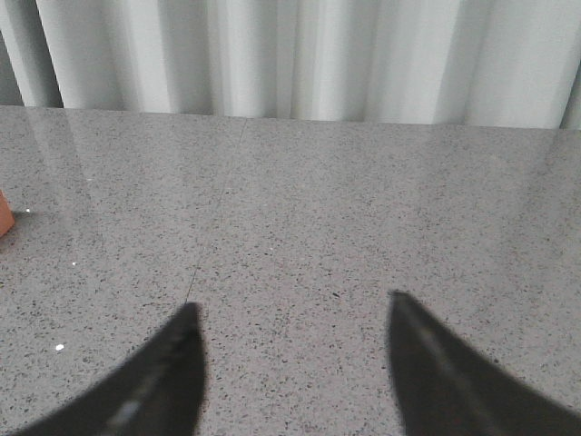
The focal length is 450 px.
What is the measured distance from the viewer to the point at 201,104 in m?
0.700

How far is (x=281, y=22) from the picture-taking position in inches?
24.51

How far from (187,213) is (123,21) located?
32.9 centimetres

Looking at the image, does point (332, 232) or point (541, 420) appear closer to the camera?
point (541, 420)

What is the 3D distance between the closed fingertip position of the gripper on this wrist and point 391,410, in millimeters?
216

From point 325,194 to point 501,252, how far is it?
18.8cm

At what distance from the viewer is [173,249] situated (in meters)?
0.421

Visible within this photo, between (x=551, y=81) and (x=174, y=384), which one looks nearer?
(x=174, y=384)

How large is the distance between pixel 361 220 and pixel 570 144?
369 mm

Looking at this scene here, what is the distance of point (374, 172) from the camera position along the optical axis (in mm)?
553

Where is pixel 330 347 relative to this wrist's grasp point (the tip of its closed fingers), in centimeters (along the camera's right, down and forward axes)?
(2.9, 7.2, 21.8)

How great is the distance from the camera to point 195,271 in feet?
1.304

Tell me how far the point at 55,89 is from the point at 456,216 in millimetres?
608

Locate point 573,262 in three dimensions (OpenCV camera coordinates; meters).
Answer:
(0.267, 0.052, 0.422)

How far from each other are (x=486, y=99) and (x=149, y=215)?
0.517m

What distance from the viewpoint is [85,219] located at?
1.497 ft

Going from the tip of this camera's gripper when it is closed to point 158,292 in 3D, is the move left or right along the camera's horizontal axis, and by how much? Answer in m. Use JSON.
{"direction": "left", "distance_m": 0.111}

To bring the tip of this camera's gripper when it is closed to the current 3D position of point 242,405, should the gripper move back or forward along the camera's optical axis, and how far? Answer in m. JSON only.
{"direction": "forward", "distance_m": 0.179}

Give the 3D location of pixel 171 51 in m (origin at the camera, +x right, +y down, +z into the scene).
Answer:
(-0.162, -0.216, 0.624)

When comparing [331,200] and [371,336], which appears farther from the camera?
[331,200]

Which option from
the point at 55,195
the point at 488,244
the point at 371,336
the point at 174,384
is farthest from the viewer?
the point at 55,195

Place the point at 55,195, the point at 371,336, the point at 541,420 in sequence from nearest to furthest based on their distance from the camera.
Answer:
the point at 541,420 → the point at 371,336 → the point at 55,195

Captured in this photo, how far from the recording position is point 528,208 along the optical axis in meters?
0.496

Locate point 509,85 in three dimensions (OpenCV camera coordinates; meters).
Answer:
(0.321, -0.176, 0.653)

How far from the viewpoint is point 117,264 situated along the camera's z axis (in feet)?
1.321

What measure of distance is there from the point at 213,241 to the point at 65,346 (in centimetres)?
15.4

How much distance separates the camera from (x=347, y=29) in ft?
1.996
